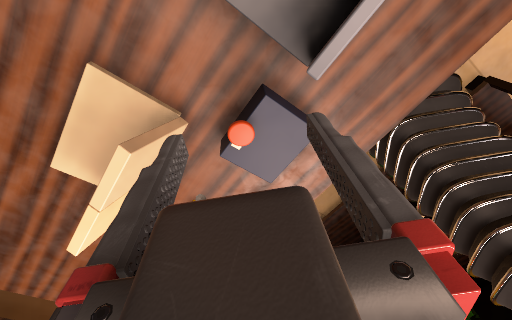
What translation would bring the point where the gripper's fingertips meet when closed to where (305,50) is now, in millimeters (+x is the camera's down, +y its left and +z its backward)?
(-134, -75, -178)

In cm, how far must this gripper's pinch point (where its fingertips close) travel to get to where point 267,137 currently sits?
27.6

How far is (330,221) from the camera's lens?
5.661ft

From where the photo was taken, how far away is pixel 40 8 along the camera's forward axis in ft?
1.193

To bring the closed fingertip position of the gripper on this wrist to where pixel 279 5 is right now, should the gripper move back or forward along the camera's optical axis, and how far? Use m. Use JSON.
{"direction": "forward", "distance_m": 0.146}

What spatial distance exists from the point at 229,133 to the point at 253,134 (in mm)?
38

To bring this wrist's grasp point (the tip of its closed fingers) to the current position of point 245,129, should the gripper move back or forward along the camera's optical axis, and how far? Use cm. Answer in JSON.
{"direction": "forward", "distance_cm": 23.1}

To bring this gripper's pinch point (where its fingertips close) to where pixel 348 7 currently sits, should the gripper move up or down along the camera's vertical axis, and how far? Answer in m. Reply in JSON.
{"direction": "up", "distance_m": 0.177}

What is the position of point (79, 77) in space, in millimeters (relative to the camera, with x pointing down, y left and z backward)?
(-138, 294, -420)

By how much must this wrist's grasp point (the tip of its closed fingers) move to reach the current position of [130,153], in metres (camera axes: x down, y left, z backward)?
(0.008, 0.149, -0.145)

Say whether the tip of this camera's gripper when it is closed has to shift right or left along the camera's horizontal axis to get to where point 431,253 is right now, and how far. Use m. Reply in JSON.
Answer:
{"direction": "right", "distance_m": 0.055}

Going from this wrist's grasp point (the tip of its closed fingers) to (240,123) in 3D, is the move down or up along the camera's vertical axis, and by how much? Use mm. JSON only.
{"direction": "up", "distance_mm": 40}

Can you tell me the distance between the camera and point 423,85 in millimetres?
471

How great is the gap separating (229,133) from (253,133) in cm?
3.8

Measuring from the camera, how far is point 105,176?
13.13 inches

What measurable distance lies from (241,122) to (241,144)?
3.8 cm

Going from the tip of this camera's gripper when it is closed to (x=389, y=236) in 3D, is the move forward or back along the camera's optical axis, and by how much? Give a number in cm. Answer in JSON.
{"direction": "back", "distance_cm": 8.9}

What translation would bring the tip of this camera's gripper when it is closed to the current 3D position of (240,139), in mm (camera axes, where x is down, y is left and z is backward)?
(-17, 18, -240)

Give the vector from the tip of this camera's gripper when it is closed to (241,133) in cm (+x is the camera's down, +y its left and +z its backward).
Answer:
(-2.6, 1.6, -23.4)

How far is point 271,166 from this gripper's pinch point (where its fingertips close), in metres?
0.313
